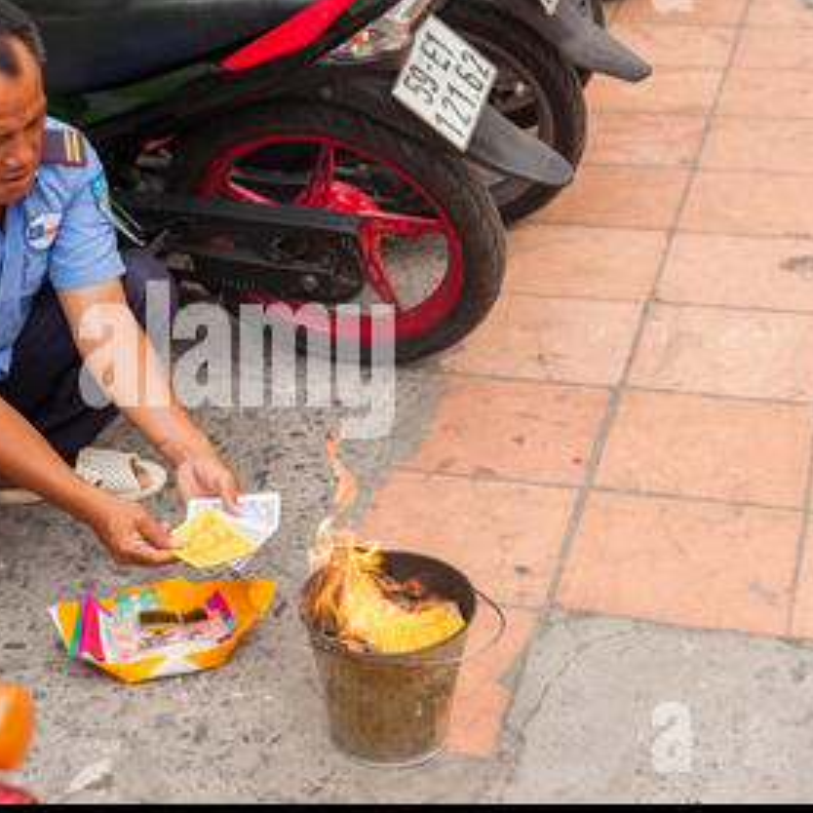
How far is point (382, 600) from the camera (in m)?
2.551
